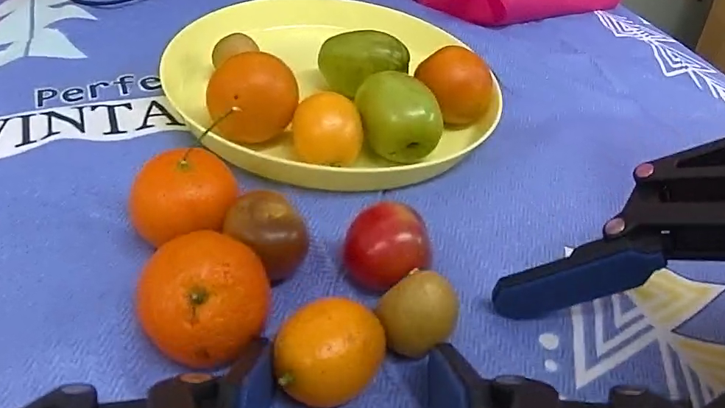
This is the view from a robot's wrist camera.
[request] Could you check if the red apple is to the left or right of the dark tomato located at <267, 233> in this image?
[reply] Right
[request] Relative to the dark tomato located at <267, 233>, which way is the brown kiwi in the photo: right or left?
[reply] Right
[request] To put the brown kiwi at the red apple, which way in the frame must it move? Answer with up or down.
[reply] Up
[request] Is the 1.4 cm finger gap wide enough to fit the small orange located at <330, 351>?
[reply] No
